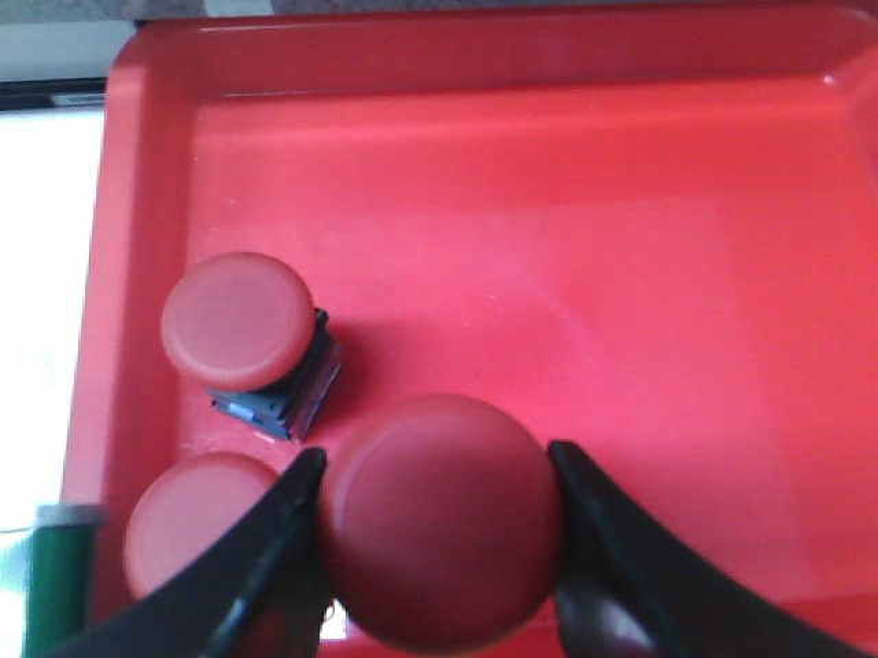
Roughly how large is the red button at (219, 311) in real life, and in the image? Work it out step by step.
True span ≈ 3.8 cm
Edges: (174, 289), (303, 353)
Span in pixels = sqrt((303 - 174)^2 + (353 - 289)^2) = 144 px
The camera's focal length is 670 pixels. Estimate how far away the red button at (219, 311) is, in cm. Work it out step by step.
Depth = focal length * true span / span in pixels = 670 * 3.8 / 144 = 17.7 cm
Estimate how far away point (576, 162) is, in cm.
28.8
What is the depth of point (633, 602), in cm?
7.0
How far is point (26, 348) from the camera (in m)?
0.25
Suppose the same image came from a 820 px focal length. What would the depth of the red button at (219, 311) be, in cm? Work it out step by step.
Depth = focal length * true span / span in pixels = 820 * 3.8 / 144 = 21.6 cm
